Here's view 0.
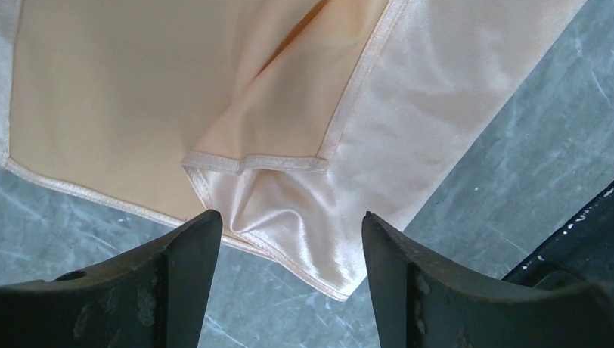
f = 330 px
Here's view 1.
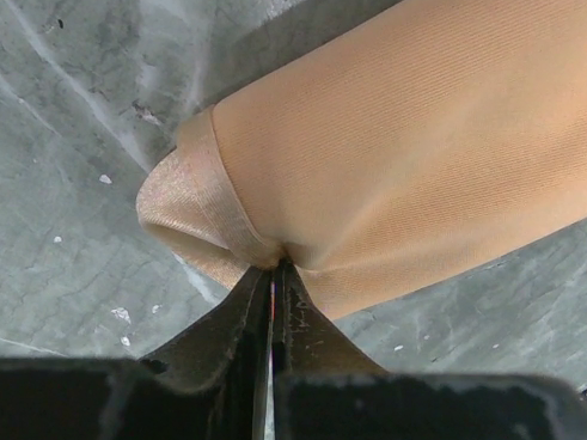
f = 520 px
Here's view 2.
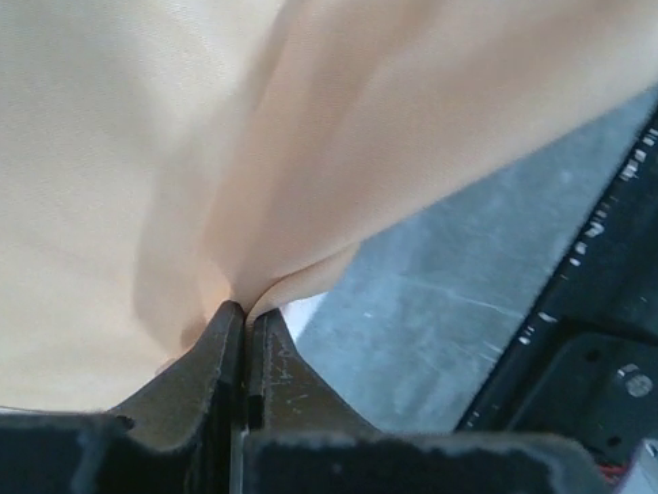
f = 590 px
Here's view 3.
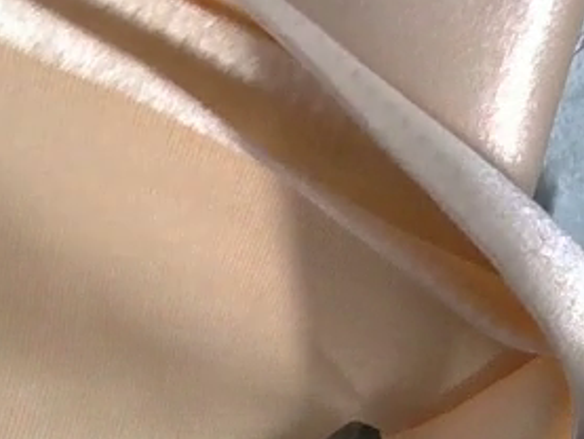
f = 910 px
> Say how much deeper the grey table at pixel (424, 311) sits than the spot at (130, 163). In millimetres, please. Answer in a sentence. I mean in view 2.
Depth difference is 52mm.
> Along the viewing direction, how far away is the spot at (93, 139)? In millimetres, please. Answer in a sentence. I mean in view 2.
Its depth is about 170mm.
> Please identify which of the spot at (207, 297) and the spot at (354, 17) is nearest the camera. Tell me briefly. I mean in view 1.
Going with the spot at (354, 17).
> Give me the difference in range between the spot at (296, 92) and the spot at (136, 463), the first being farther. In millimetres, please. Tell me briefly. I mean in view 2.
136mm, approximately.
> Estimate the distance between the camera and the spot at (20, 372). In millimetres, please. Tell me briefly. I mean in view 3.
About 143mm from the camera.
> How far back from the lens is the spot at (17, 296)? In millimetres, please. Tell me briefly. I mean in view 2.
About 189mm from the camera.
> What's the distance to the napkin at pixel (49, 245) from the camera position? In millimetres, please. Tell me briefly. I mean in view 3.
About 137mm from the camera.
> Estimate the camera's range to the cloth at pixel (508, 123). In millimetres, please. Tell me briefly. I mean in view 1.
Estimated at 111mm.
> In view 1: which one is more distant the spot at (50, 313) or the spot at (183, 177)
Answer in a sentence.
The spot at (50, 313) is the farther one.
